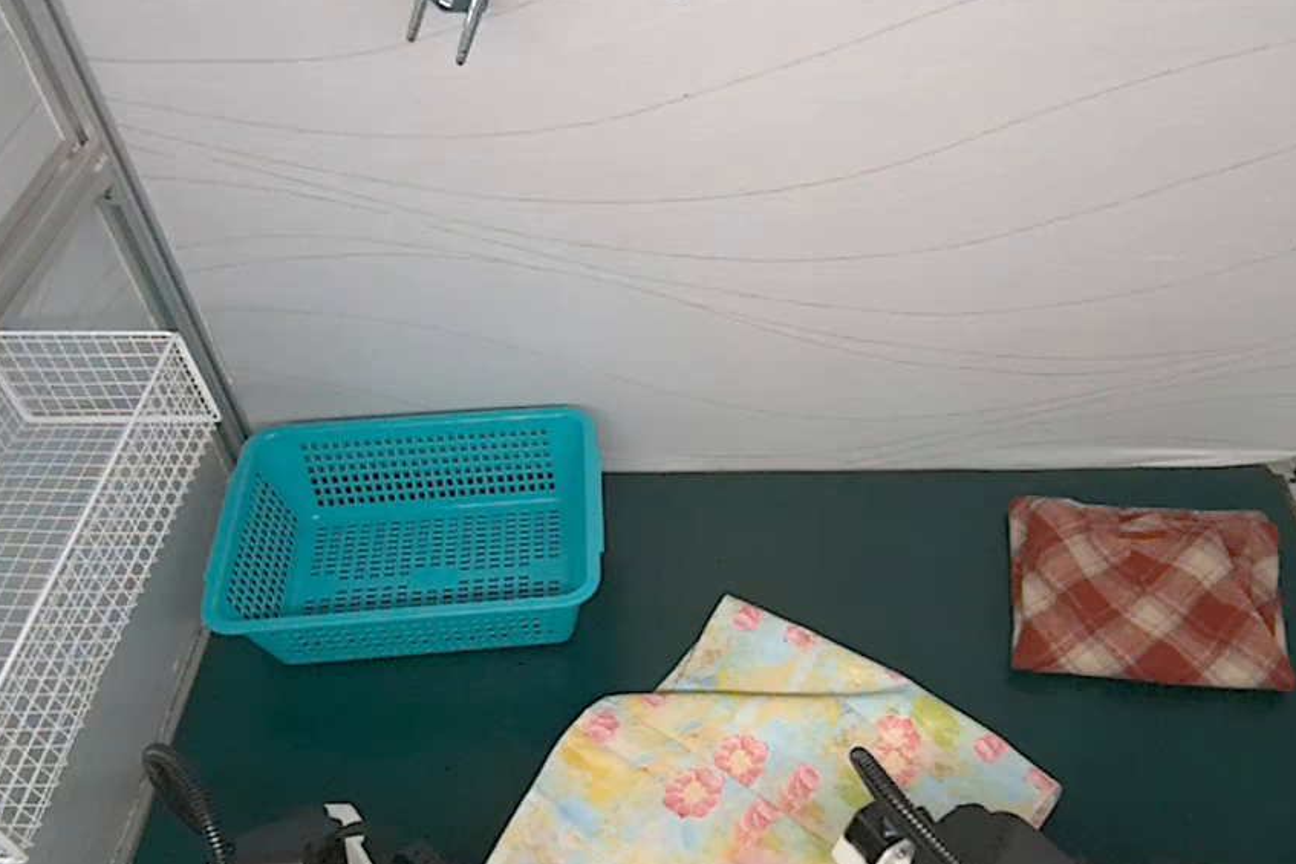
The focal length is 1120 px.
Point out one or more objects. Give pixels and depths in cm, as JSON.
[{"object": "red plaid skirt", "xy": [1154, 592], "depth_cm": 110.3}, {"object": "teal plastic basket", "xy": [468, 532], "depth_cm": 118.8}]
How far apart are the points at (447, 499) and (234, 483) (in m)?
0.208
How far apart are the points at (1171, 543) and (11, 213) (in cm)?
106.8
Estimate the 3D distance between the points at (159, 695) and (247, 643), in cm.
14.8
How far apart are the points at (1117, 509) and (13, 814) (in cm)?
100.9
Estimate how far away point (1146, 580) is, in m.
1.114
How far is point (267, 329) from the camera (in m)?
1.128
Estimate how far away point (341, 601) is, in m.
1.125
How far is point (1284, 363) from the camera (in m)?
1.176
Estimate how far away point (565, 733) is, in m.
0.960
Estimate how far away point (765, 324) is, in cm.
113.2
